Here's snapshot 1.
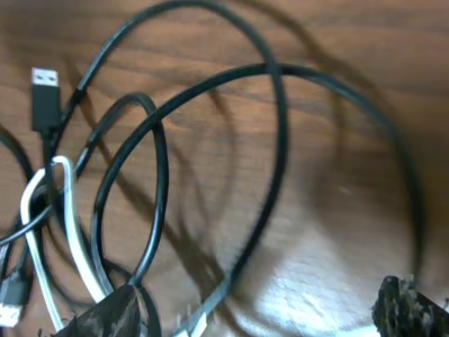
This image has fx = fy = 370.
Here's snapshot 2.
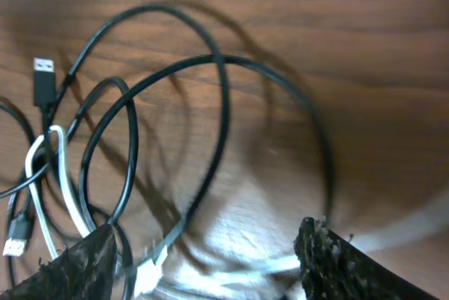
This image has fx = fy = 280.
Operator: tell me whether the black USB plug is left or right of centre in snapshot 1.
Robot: left
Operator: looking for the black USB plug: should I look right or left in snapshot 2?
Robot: left
